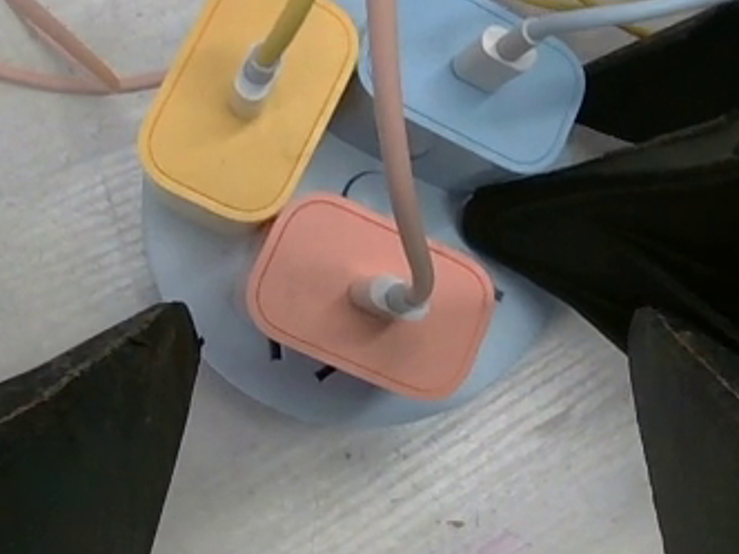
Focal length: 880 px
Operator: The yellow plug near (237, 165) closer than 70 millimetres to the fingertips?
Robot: yep
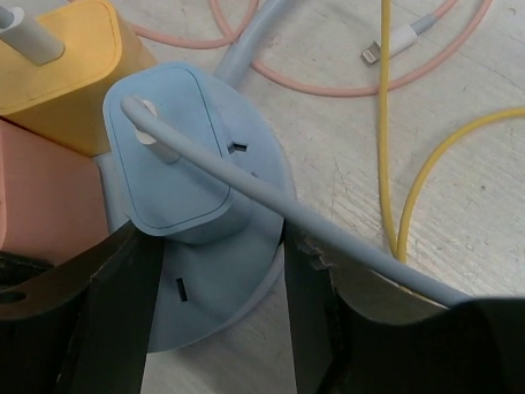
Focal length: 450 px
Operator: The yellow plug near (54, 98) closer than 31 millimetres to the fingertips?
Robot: nope
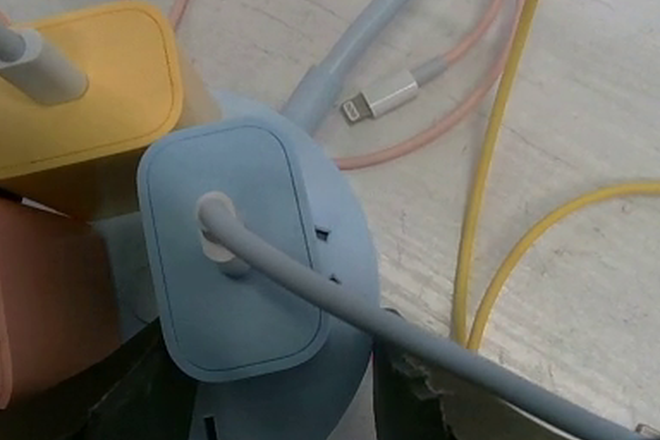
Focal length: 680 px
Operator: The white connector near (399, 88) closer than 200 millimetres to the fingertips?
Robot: yep
